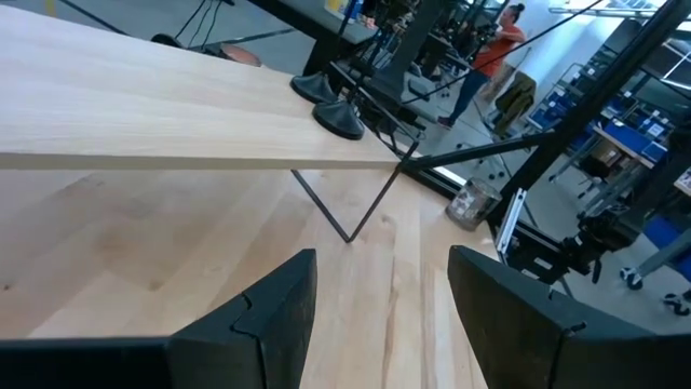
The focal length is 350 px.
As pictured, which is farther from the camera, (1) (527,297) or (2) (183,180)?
(2) (183,180)

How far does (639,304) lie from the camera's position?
3.153 metres

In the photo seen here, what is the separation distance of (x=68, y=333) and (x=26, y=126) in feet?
0.512

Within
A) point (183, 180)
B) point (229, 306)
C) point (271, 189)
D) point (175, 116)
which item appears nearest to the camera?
point (229, 306)

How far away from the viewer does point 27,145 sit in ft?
0.615

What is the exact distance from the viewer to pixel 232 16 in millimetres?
3416

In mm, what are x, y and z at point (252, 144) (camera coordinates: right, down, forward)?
(-82, -46, 298)

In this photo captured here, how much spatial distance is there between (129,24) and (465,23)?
319.6 cm

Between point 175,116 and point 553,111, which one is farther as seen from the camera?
point 553,111

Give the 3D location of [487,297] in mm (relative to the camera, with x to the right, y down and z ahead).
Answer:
(33, 23, 81)

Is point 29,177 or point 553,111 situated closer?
point 29,177

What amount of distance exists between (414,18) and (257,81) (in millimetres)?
429

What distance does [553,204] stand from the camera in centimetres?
412.6

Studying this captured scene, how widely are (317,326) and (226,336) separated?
1.081 feet

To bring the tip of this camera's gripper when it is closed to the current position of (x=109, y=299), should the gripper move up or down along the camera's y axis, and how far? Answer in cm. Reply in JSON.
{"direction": "down", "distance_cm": 6.6}

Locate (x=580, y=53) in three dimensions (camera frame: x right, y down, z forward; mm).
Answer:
(2687, -1675, 4005)

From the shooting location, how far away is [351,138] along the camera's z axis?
40.5 cm

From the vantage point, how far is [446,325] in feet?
1.523

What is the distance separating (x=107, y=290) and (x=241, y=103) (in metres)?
0.205

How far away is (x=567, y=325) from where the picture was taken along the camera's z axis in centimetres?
5.9

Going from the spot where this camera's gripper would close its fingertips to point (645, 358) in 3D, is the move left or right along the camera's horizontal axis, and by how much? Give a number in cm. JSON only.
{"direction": "right", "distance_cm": 2.7}

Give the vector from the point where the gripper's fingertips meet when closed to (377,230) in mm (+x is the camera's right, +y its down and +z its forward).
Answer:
(37, 33, 452)

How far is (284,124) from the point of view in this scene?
35.6 centimetres

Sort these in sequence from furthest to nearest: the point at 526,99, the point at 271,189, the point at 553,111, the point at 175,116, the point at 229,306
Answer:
1. the point at 553,111
2. the point at 526,99
3. the point at 271,189
4. the point at 175,116
5. the point at 229,306

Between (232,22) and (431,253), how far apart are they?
3.566 m

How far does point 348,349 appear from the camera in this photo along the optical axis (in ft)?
1.195

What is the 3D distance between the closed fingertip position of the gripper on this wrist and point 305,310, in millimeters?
32
